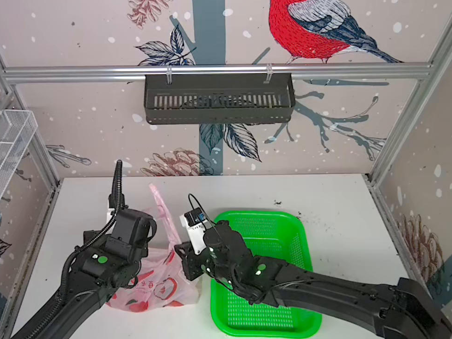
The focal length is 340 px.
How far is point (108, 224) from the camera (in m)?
0.613
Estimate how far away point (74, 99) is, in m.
1.053
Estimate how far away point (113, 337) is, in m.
0.893
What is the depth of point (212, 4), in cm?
87.4
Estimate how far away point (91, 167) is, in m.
1.256
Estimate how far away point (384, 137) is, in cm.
116.6
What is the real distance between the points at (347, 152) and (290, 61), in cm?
42.7
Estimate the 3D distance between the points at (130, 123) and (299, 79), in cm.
54.8
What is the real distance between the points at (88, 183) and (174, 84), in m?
0.523
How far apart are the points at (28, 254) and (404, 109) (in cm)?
129.7
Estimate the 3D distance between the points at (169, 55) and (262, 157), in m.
0.492
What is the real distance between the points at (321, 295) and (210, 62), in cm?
73.7
